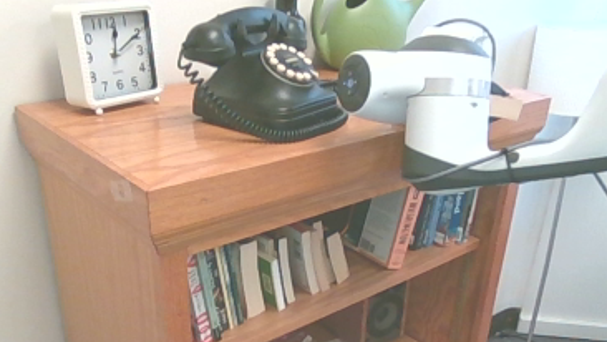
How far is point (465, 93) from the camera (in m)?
0.74
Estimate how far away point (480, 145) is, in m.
0.77
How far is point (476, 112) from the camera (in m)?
0.75
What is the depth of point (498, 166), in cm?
74.0
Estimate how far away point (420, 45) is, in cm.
76.9
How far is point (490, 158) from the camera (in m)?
0.74
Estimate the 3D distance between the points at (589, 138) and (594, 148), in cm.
1.1
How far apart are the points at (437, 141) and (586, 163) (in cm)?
16.1
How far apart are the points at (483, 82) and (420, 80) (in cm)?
7.1
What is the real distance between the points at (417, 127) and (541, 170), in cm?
14.9
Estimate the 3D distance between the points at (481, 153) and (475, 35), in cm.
22.1
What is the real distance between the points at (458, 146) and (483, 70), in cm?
8.9
